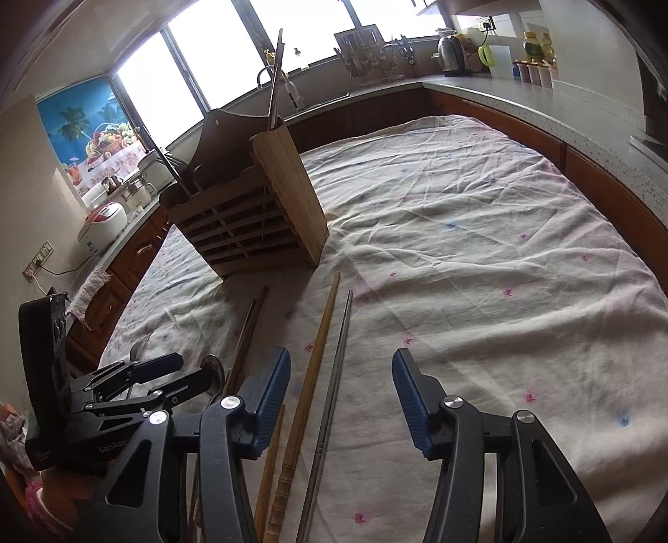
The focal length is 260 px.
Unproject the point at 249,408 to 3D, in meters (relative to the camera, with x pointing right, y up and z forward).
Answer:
(-0.031, -0.042, 0.078)

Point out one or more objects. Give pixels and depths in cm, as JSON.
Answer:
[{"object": "wooden chopstick", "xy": [310, 372], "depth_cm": 17.5}, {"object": "metal chopstick", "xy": [335, 376], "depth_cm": 16.8}]

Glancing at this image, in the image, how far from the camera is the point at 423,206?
258 millimetres

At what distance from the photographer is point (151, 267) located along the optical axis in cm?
48.2

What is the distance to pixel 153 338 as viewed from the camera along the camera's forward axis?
0.925ft

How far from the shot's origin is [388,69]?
1068 mm

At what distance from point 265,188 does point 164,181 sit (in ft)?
5.901

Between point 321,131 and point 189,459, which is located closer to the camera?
point 189,459

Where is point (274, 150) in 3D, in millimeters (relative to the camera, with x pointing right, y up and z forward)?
(-55, 116, 193)

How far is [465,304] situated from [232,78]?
2.185 meters

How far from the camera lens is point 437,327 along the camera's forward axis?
16.5 cm

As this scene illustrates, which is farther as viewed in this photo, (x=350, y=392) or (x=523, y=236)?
(x=523, y=236)

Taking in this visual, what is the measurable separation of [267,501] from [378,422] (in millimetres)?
91

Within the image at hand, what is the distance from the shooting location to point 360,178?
1.183 feet

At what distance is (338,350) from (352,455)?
7.6 cm

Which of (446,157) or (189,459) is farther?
(446,157)

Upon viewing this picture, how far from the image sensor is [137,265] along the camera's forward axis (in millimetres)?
936

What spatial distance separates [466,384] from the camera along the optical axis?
13.1 cm
